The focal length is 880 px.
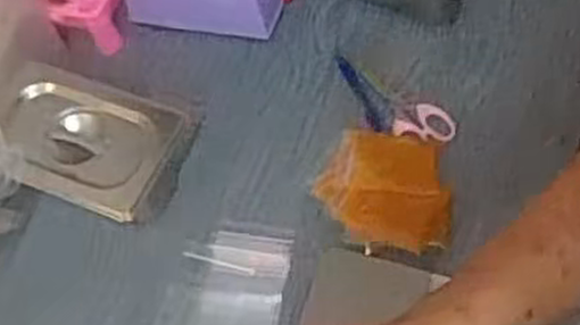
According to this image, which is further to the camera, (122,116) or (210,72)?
(210,72)

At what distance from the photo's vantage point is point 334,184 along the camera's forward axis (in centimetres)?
82.4

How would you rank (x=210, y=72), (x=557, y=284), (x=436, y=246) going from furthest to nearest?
(x=210, y=72) → (x=436, y=246) → (x=557, y=284)

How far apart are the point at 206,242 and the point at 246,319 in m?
0.084

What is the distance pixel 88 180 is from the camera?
79.0 centimetres

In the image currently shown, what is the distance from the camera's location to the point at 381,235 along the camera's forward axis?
806 millimetres

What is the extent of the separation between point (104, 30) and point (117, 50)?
0.081 feet

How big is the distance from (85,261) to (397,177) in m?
0.302

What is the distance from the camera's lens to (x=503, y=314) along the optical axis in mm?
443

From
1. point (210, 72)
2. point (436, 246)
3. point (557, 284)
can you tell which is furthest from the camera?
point (210, 72)

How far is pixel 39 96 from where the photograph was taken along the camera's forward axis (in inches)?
32.97

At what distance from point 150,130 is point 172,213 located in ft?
0.287

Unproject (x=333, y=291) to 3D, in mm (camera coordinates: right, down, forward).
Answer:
(40, 118, 799)

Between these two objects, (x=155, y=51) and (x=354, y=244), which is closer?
(x=354, y=244)

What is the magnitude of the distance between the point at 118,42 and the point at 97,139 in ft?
0.578

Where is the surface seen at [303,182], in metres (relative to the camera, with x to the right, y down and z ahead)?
(0.013, 0.019, 0.852)

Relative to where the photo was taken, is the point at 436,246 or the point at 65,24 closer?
the point at 436,246

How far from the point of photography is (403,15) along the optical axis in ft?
2.999

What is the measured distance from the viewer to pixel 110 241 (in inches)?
33.38

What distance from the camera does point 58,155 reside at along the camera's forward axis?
2.651 feet

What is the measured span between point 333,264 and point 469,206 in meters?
0.143

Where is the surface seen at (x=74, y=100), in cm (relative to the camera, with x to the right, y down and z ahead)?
(-19.5, -5.6, 83.0)

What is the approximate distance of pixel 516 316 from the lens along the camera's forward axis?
44.3 cm
